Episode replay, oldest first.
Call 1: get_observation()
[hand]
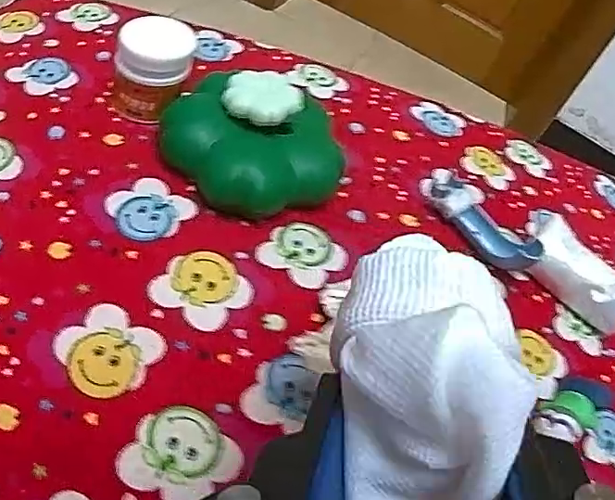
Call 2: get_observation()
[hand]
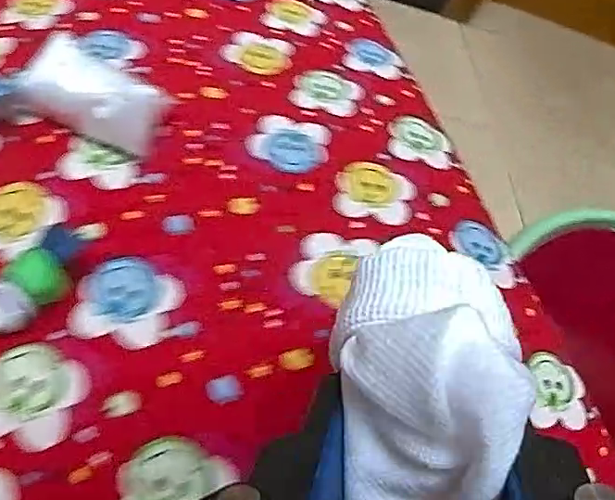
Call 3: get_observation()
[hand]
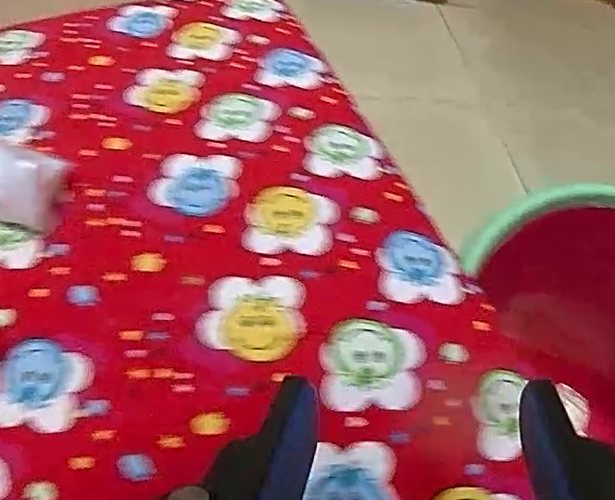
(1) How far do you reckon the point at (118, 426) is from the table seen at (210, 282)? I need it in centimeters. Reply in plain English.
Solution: The table seen at (210, 282) lies at a distance from the point at (118, 426) of about 6.7 centimetres.
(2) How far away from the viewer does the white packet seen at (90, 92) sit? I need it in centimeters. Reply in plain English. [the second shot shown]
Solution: The range from the camera to the white packet seen at (90, 92) is 22.5 centimetres.
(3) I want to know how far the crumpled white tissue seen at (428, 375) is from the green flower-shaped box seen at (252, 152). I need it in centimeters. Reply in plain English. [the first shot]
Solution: Measured in 3D, the distance from the crumpled white tissue seen at (428, 375) to the green flower-shaped box seen at (252, 152) is 18.3 centimetres.
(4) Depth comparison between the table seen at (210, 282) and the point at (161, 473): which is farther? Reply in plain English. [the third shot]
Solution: For the table seen at (210, 282) versus the point at (161, 473), the deeper object is the table seen at (210, 282).
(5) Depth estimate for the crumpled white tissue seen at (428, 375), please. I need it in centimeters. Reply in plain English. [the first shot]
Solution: Along the camera's viewing axis, the crumpled white tissue seen at (428, 375) is 9.6 centimetres out.
